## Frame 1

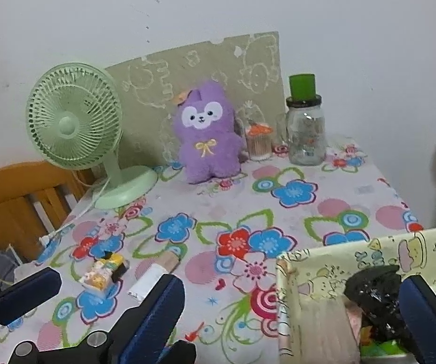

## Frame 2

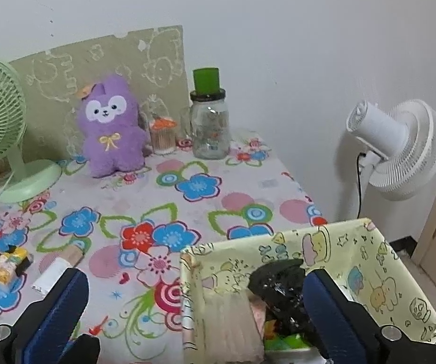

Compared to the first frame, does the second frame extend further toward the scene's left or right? right
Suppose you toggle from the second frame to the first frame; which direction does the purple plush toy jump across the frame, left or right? right
